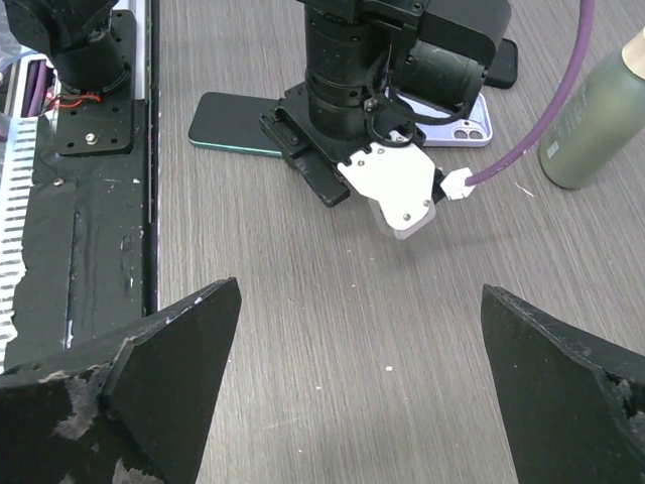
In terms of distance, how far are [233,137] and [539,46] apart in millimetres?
406

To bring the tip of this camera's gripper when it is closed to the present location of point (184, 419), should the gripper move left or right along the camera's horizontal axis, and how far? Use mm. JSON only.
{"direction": "left", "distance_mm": 46}

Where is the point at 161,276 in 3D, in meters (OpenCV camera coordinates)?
(-0.143, 0.031, 0.406)

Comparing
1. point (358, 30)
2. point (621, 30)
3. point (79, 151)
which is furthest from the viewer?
point (621, 30)

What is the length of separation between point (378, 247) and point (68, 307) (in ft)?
0.91

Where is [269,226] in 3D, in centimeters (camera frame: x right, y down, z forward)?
(-5.0, -1.5, 42.7)

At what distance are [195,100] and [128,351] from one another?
0.45m

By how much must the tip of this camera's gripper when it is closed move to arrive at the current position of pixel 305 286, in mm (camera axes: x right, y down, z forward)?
(-26, 24, 253)

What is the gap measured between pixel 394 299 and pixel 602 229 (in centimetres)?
23.9

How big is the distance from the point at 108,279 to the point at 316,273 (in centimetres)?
18.4

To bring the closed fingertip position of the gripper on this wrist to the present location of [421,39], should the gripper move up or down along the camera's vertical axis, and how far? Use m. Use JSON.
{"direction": "up", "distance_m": 0.132}

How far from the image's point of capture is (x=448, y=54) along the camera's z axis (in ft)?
0.80

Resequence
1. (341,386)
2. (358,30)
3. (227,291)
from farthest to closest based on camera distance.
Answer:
(341,386), (358,30), (227,291)

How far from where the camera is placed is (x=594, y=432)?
7.2cm

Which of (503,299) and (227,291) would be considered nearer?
(503,299)

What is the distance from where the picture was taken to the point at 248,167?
1.491 ft

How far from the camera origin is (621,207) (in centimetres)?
44.0

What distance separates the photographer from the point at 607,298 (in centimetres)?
39.7

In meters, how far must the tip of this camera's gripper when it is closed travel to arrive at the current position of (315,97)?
0.20

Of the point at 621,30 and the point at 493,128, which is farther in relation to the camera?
the point at 621,30

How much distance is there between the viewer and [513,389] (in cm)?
11.2

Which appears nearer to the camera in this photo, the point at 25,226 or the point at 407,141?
the point at 407,141

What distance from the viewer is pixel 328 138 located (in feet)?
1.10

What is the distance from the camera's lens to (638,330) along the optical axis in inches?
15.15

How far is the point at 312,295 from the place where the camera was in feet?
1.31

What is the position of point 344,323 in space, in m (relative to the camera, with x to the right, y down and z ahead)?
(0.020, 0.072, 0.389)

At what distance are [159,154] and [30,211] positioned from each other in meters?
0.12
